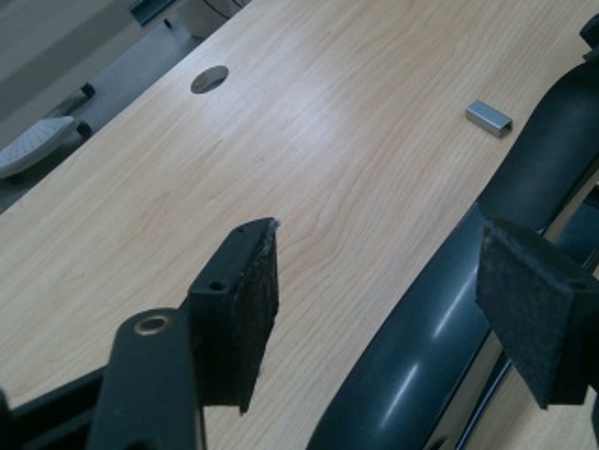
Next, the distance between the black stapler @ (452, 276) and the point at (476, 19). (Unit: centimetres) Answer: 32.5
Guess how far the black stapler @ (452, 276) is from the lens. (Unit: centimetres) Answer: 14.3
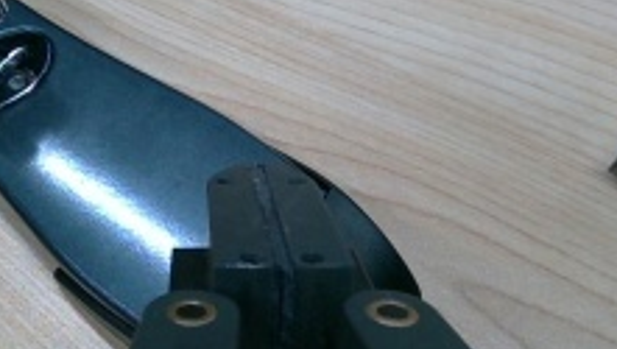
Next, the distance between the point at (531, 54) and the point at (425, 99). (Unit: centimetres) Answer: 3.0
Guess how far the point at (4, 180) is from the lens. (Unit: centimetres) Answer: 12.4
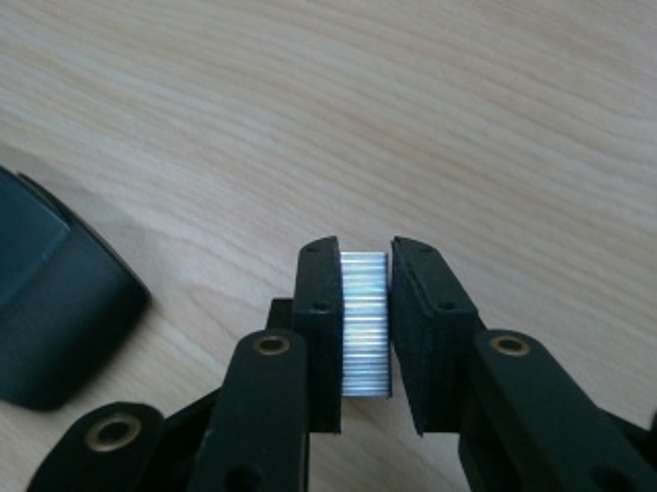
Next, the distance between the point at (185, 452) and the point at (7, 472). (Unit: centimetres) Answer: 8.2
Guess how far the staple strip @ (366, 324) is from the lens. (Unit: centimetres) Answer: 9.7
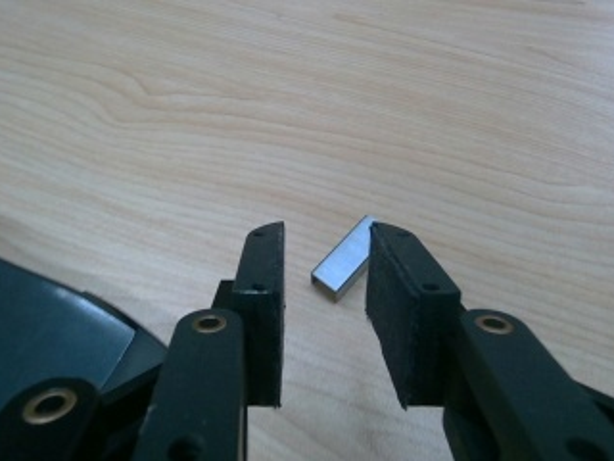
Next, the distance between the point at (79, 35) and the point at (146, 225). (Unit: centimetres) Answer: 17.8
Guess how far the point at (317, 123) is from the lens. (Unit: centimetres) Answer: 21.3
